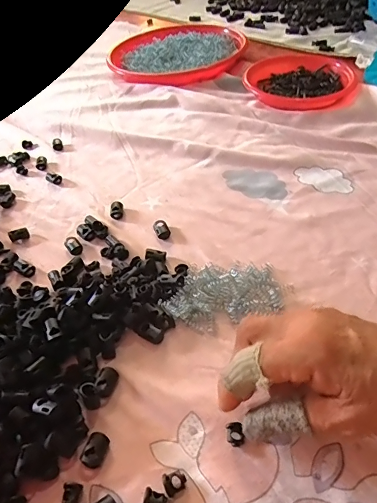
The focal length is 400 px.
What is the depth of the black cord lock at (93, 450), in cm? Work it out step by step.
Edge pixels: (103, 433), (87, 467)
Real size ≈ 2.5 cm
Size in the image = √((103 - 87)² + (467 - 433)²) = 38 px
Depth = focal length · real size / size in the image = 400 · 2.5 / 38 = 26.3 cm
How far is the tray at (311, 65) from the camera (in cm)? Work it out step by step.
Edge pixels: (242, 81), (358, 81)
Real size ≈ 18.6 cm
Size in the image = 358 - 242 = 116 px
Depth = focal length · real size / size in the image = 400 · 18.6 / 116 = 64.1 cm
